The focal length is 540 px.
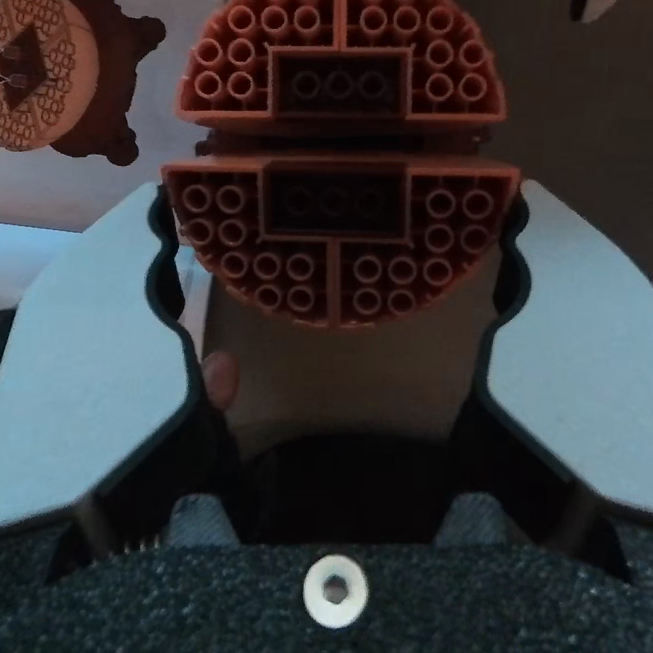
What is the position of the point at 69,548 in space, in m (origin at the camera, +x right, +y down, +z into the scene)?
(-0.028, 0.023, 0.066)

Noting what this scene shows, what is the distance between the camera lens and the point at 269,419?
19.9 centimetres

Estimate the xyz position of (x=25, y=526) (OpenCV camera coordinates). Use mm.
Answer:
(-33, 21, 66)

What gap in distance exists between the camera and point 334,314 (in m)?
0.129

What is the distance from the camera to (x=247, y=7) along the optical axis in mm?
122

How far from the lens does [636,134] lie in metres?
0.174

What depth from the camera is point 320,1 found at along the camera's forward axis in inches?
4.72

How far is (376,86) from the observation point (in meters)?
0.125

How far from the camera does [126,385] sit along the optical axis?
0.078m

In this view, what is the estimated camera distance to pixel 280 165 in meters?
0.117

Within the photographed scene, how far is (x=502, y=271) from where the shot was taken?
10.2cm
